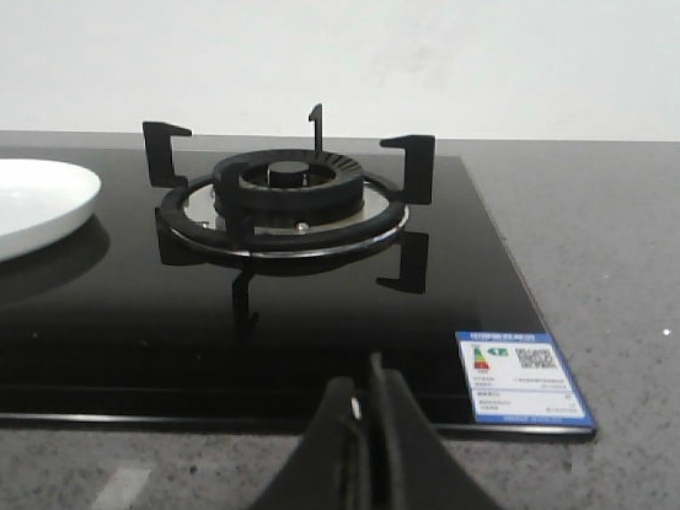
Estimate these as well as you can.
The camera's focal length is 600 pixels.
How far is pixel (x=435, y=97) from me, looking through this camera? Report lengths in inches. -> It's roughly 26.6 in from the lens.
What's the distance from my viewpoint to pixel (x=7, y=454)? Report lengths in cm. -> Close to 23.0 cm.
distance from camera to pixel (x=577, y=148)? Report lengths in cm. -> 65.0 cm, roughly.
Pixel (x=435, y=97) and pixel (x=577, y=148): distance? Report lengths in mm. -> About 162 mm.
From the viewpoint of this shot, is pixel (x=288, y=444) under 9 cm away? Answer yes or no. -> no
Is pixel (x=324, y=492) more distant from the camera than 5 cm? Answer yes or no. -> yes
